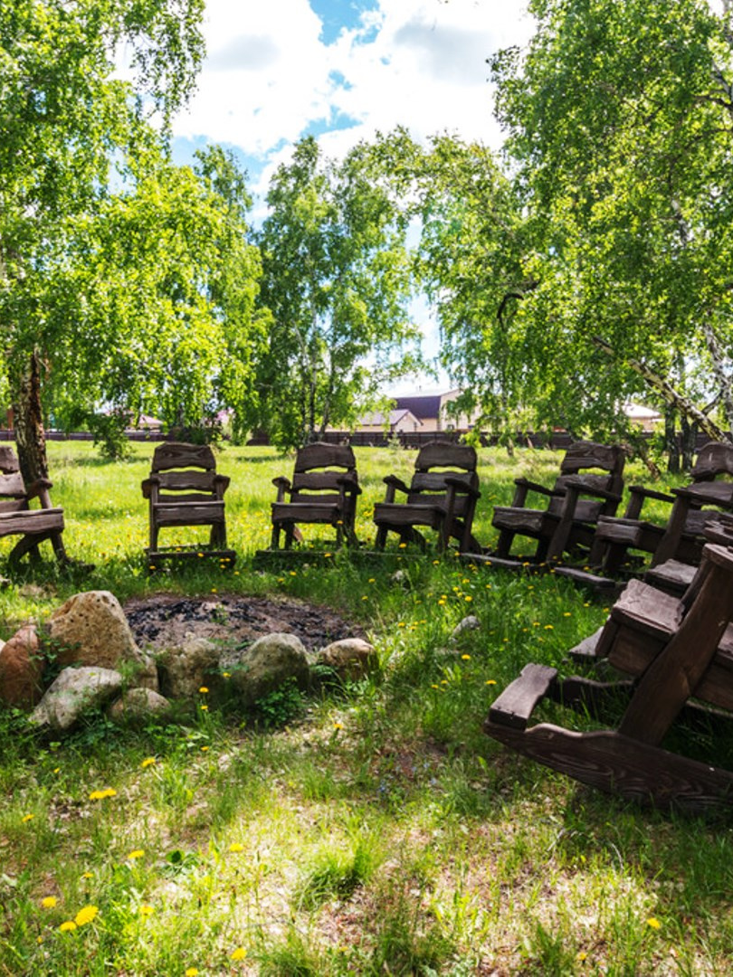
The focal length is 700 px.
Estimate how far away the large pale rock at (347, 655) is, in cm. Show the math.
Endpoints: (317, 658), (377, 658)
Actual span ≈ 38.0 cm
Span in pixels = 377 - 317 = 60 px
Depth = focal length × actual span / span in pixels = 700 × 38.0 / 60 = 443.3 cm
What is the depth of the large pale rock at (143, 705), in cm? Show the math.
Endpoints: (109, 708), (171, 704)
Actual span ≈ 34.1 cm
Span in pixels = √((171 - 109)² + (708 - 704)²) = 62 px
Depth = focal length × actual span / span in pixels = 700 × 34.1 / 62 = 385.0 cm
